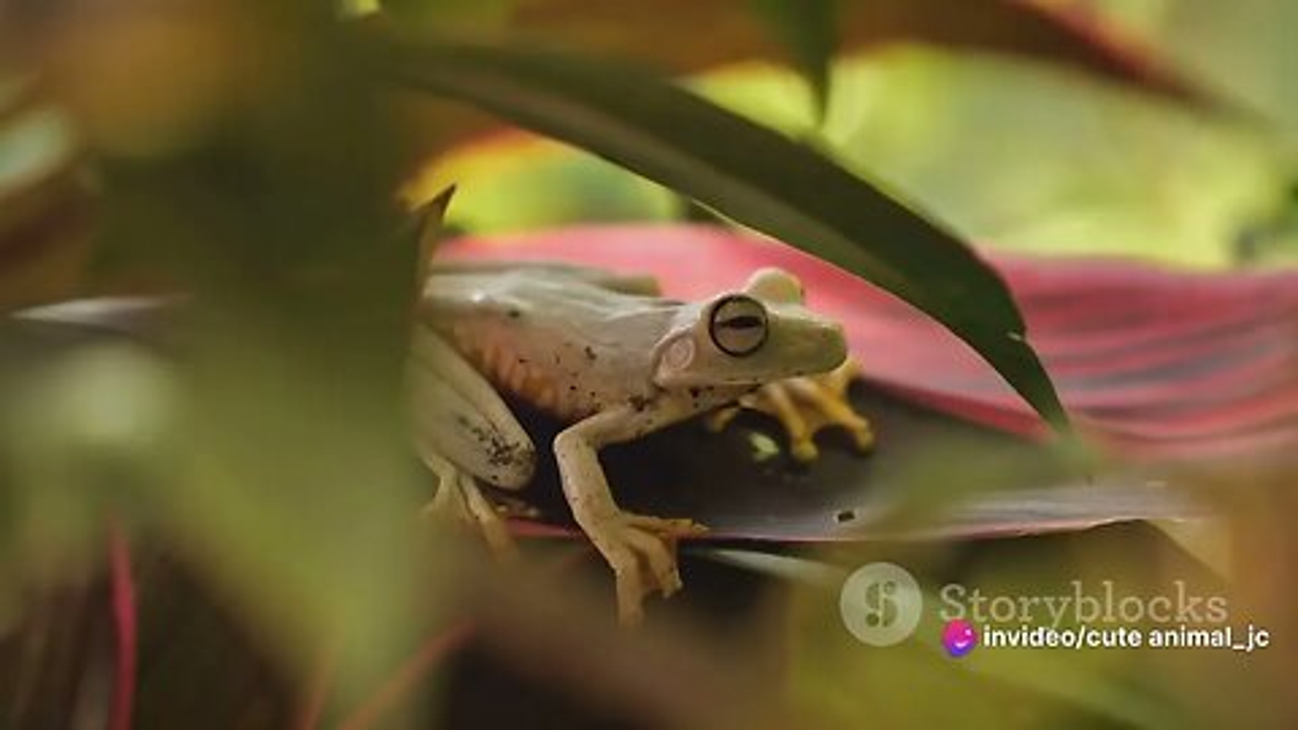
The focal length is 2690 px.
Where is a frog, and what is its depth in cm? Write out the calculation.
Location: (604, 390)
Edges: (415, 401), (853, 369)
Apparent size = √((853 − 415)² + (401 − 369)²) = 439 px
Physical size ≈ 4.9 cm
Distance from the camera = focal length × physical size / apparent size = 2690 × 4.9 / 439 = 30.0 cm
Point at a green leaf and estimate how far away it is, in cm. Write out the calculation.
Location: (736, 179)
Edges: (369, 28), (1066, 417)
Apparent size = √((1066 − 369)² + (417 − 28)²) = 798 px
Physical size ≈ 8.6 cm
Distance from the camera = focal length × physical size / apparent size = 2690 × 8.6 / 798 = 29.0 cm
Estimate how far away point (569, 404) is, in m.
0.304
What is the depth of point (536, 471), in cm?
30.2
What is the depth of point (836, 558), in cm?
29.8
